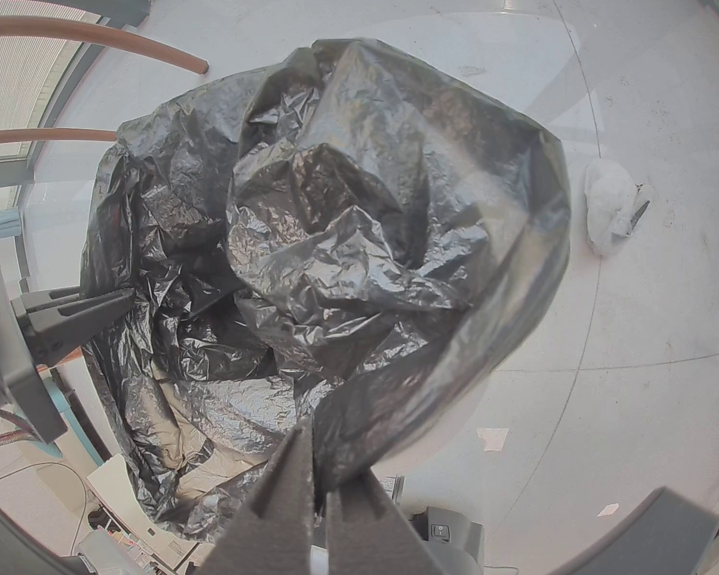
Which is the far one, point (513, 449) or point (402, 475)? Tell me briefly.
For point (513, 449) versus point (402, 475), the deeper object is point (402, 475).
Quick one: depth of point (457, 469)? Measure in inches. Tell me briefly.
Point (457, 469) appears at a camera distance of 14.5 inches.
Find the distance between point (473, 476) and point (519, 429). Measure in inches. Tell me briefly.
The estimated distance from point (519, 429) to point (473, 476) is 5.3 inches.
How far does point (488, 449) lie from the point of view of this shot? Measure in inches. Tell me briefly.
Point (488, 449) lies at roughly 13.5 inches from the camera.
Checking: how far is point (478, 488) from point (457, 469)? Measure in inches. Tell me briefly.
The estimated distance from point (457, 469) to point (478, 488) is 3.1 inches.
